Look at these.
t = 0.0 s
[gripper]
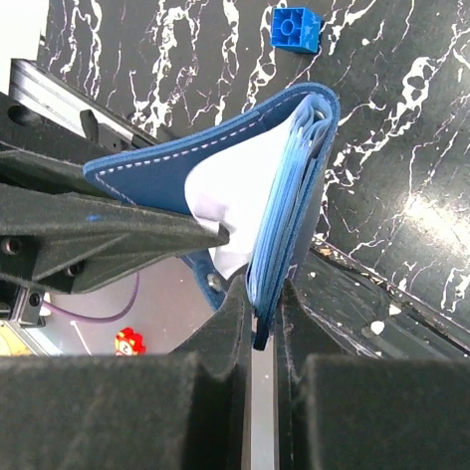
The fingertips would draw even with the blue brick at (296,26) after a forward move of 11.5 inches.
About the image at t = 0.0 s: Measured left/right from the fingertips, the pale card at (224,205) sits 0.6 inches left.
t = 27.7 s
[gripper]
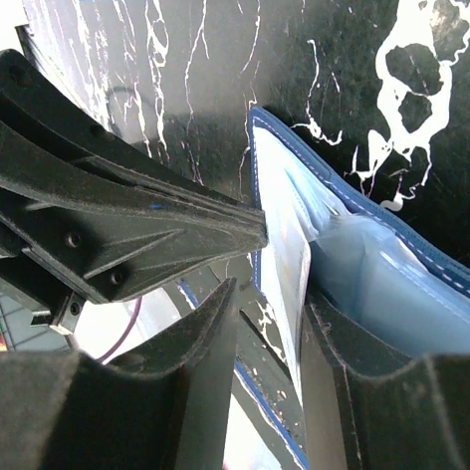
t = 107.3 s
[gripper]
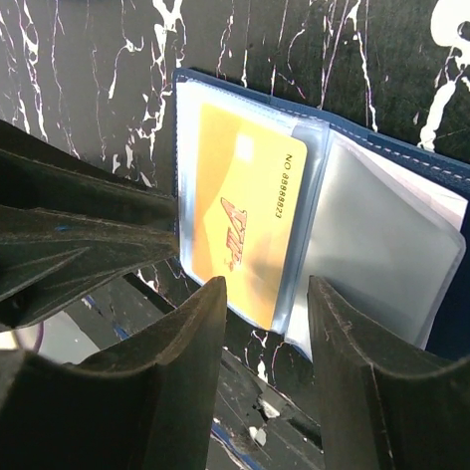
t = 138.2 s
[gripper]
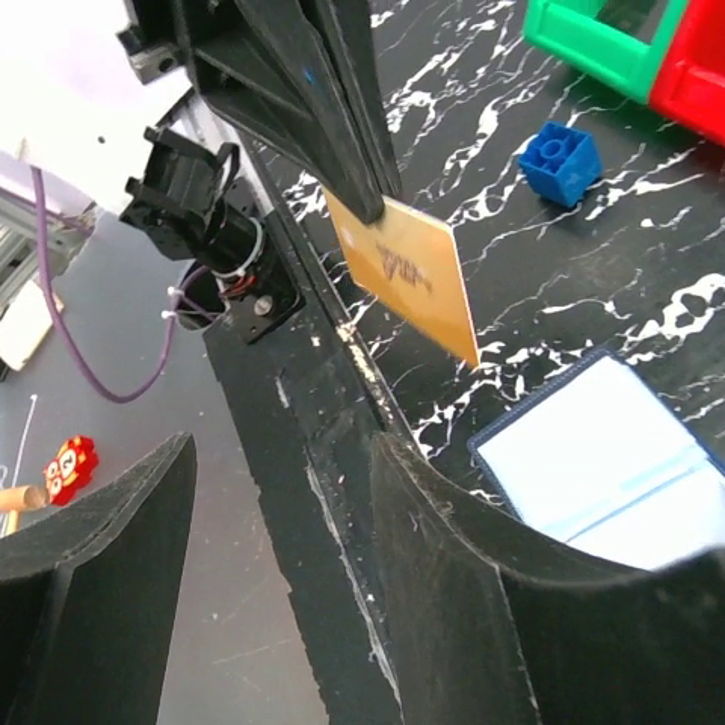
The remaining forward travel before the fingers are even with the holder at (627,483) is 3.0 inches.
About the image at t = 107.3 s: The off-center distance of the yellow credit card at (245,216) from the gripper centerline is 0.3 inches left.
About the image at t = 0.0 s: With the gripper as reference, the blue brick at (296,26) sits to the right.
